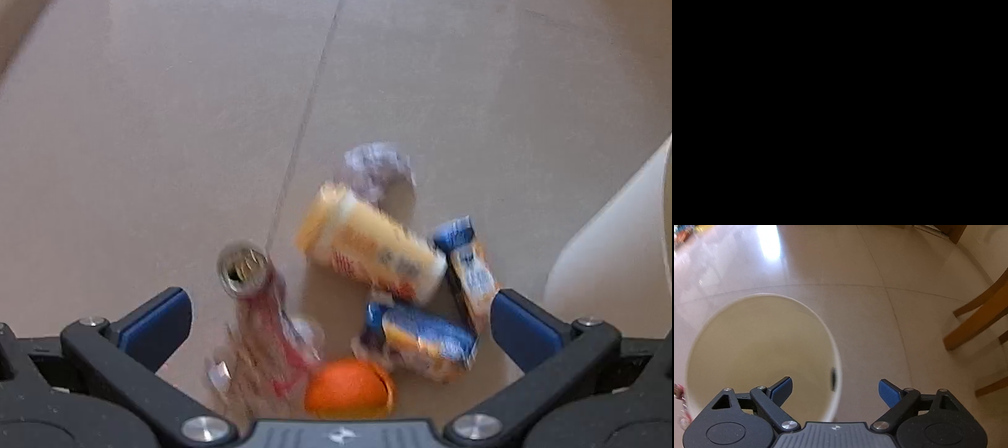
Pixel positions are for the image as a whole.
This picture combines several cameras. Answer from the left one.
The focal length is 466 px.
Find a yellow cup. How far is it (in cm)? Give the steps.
Pixel: (367, 245)
Endpoints: (308, 209), (433, 294)
Apparent size = √((433 − 308)² + (294 − 209)²) = 151 px
True size ≈ 14.2 cm
Distance from the camera = focal length × true size / apparent size = 466 × 14.2 / 151 = 43.8 cm
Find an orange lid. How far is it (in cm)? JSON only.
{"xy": [346, 392], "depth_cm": 37.3}
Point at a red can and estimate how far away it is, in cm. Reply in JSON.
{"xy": [251, 280], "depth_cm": 40.4}
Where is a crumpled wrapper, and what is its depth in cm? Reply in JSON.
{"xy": [377, 170], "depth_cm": 50.1}
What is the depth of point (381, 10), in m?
0.624
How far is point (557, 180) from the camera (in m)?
0.515
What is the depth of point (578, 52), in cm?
58.9
